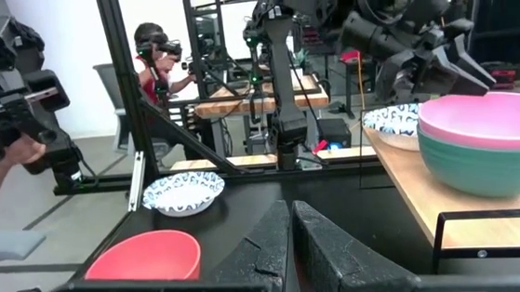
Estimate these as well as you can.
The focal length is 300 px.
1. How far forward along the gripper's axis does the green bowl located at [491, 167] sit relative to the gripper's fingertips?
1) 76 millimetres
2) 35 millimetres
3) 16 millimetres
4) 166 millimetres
4
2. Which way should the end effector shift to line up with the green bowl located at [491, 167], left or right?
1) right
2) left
1
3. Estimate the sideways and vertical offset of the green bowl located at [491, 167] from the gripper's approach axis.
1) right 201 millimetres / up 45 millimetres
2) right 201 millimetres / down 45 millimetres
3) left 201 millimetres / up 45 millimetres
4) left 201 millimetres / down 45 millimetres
2
